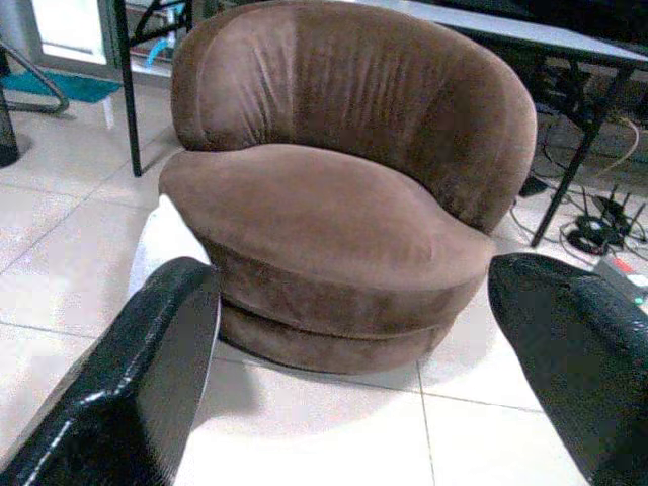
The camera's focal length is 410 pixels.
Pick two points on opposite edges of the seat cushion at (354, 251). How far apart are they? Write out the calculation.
True size ≈ 68.2 cm
Opposite edges: (160, 187), (472, 291)
Size in the image = √((472 − 160)² + (291 − 187)²) = 329 px
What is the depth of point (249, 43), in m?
0.977
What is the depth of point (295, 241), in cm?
74.4
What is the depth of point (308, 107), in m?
1.077
